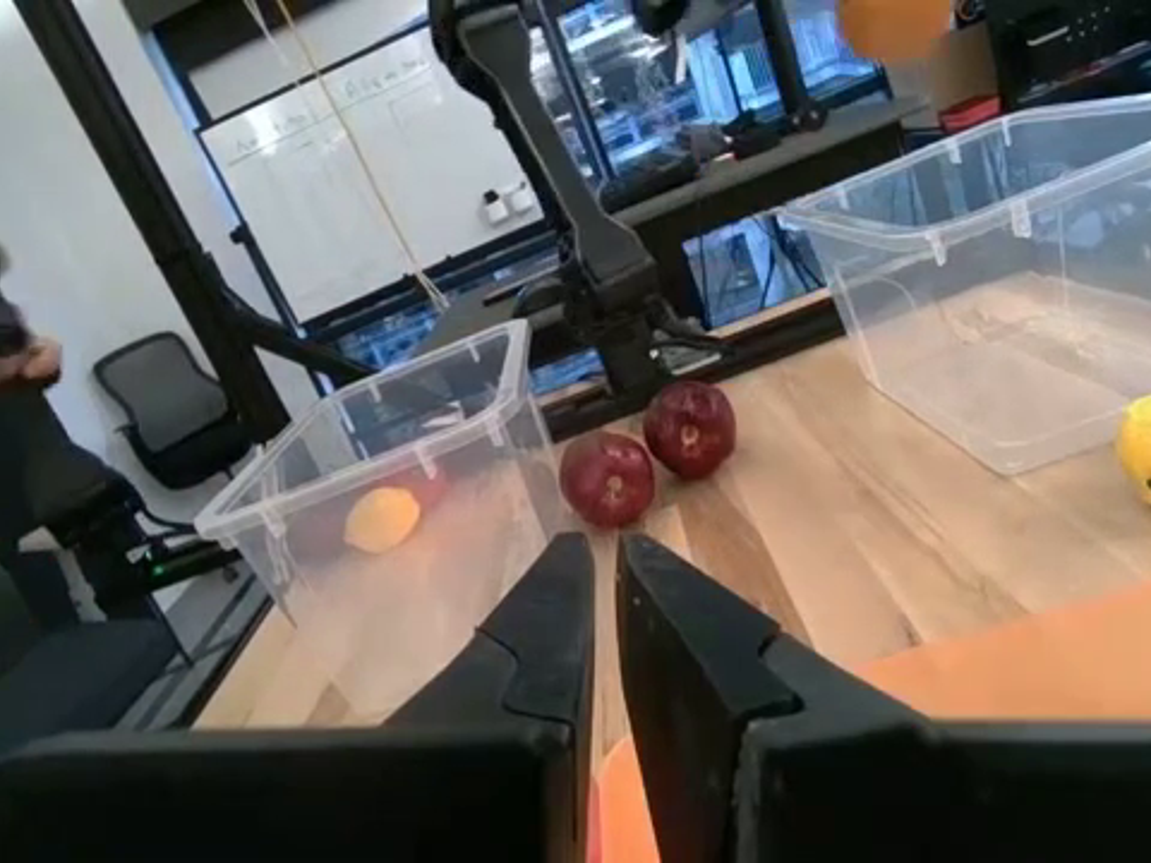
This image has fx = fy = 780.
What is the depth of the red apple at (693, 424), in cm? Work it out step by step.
Real span ≈ 6.6 cm
Endpoints: (658, 459), (723, 395)
Span in the image = √((723 − 658)² + (459 − 395)²) = 91 px
Distance = focal length × real span ÷ span in the image = 780 × 6.6 ÷ 91 = 56.6 cm
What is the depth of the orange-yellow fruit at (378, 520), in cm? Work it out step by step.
Real span ≈ 3.6 cm
Endpoints: (348, 520), (418, 520)
Span in the image = 418 − 348 = 70 px
Distance = focal length × real span ÷ span in the image = 780 × 3.6 ÷ 70 = 40.1 cm
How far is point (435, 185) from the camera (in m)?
3.327
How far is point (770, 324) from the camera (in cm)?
80.0
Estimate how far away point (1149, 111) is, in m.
0.442
